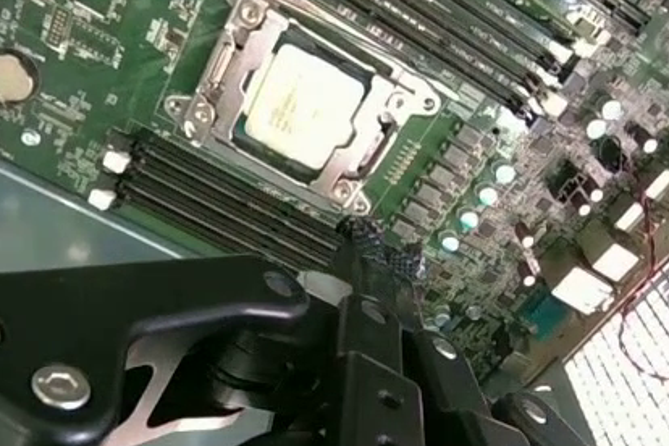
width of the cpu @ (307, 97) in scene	4.6cm
